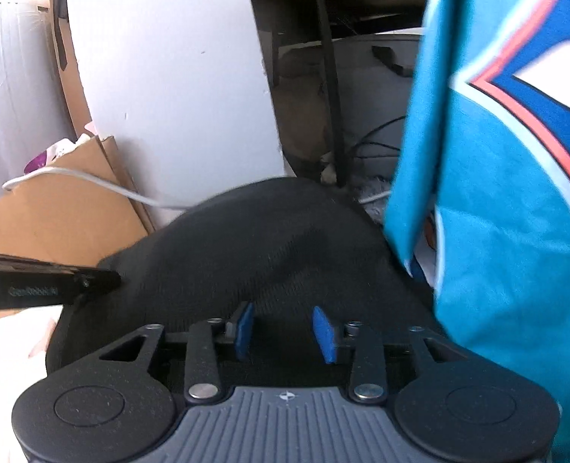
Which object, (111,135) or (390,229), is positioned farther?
(111,135)

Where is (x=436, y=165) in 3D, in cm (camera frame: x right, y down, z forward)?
(10.3, -4.6, 16.9)

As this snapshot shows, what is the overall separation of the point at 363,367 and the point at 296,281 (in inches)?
4.91

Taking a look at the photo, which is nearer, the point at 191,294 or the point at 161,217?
the point at 191,294

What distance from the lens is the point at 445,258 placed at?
6.74 inches

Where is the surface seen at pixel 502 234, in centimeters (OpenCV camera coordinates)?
(11.9, 0.0, 12.1)

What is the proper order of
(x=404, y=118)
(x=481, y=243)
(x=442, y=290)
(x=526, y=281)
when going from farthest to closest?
(x=404, y=118) > (x=442, y=290) > (x=481, y=243) > (x=526, y=281)

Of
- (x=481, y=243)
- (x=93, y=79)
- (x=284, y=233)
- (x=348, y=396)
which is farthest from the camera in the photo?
(x=93, y=79)

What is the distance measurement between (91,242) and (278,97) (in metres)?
0.52

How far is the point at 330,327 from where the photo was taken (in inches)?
3.78

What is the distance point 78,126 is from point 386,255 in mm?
763

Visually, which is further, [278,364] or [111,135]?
[111,135]

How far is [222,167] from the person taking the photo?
353 mm

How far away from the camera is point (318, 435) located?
4.2 centimetres

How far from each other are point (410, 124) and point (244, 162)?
228 millimetres

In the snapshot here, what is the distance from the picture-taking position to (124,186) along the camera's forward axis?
0.32 metres

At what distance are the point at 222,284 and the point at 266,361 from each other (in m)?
0.07

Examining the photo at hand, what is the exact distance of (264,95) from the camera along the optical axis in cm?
31.7

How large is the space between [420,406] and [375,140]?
506 mm

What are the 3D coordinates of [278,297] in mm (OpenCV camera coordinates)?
(-4, 42, 177)

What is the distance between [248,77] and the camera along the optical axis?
0.30 meters

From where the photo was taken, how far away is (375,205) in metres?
0.43

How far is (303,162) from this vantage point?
605 mm
